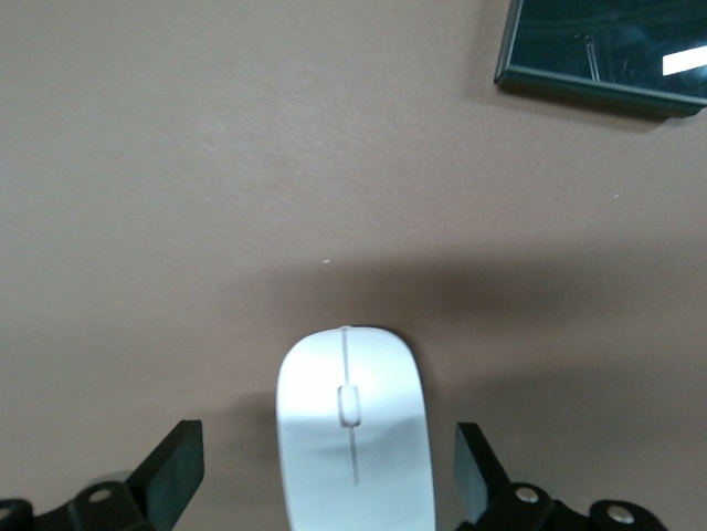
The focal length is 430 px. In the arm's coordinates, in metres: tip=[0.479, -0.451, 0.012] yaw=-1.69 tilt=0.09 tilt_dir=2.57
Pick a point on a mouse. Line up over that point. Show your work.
Mouse: pixel (354, 437)
Going straight down, the gripper lands at: (330, 432)
Gap right in the picture ≈ 0.009 m
Gap up in the picture ≈ -0.002 m
Picture right, in the arm's axes = (cos(yaw), sin(yaw)) = (cos(-1.69), sin(-1.69)) = (-0.119, -0.993)
Picture up, in the arm's axes = (-sin(yaw), cos(yaw)) = (0.993, -0.119)
Move = gap right · picture right + gap up · picture up = 0.009 · (-0.119, -0.993) + (-0.002) · (0.993, -0.119) = (-0.003, -0.009) m
New position = tip + move = (0.479, -0.451) + (-0.003, -0.009) = (0.476, -0.460) m
Distance to move = √((-0.003)² + (-0.009)²) = 0.009 m
Lined up already (within 0.02 m)? 0.009 < 0.02, so yes
